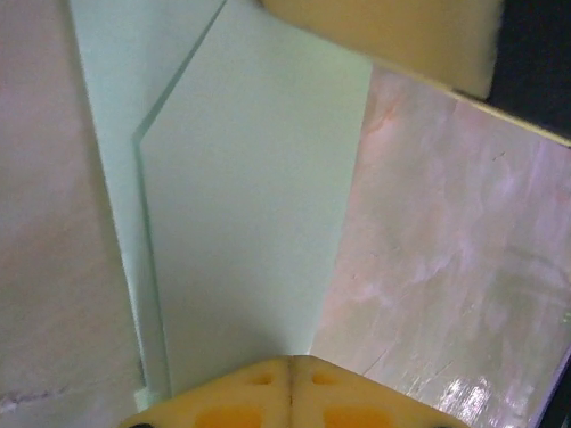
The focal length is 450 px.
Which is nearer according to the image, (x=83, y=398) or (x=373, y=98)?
(x=83, y=398)

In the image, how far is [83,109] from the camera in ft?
0.19

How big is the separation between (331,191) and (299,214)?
10 mm

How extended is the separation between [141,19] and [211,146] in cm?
2.1

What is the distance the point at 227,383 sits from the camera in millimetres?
78

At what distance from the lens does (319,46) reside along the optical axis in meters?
0.09

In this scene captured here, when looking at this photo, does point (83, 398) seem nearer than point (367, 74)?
Yes

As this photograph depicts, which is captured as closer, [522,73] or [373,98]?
[522,73]

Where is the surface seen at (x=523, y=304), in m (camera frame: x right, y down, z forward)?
(0.112, 0.042, 0.208)

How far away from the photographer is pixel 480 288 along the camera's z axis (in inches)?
6.55

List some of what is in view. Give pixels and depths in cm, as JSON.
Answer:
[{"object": "folded paper", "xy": [252, 202], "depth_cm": 8.2}]

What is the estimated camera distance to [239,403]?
7.1 cm

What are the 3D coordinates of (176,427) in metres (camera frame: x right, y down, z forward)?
(-0.016, 0.031, 0.064)

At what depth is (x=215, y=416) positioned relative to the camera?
0.07 m

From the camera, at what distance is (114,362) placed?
0.07m

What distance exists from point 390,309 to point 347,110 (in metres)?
0.06

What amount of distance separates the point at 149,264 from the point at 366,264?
58 mm

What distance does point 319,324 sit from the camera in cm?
10.3
